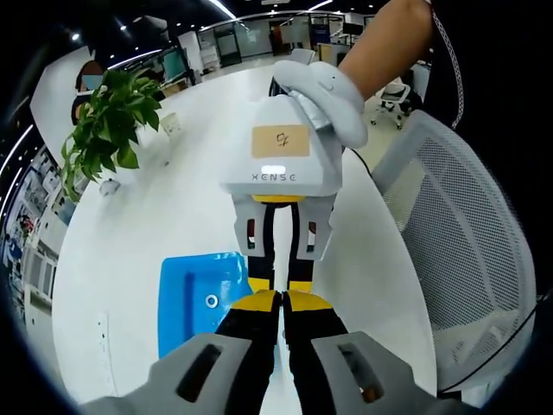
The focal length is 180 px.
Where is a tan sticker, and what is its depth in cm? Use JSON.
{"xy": [271, 140], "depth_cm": 7.7}
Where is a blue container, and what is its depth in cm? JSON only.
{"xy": [200, 285], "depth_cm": 23.2}
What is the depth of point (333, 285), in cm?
21.6
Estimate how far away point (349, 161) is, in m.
0.346
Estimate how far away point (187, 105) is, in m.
0.779
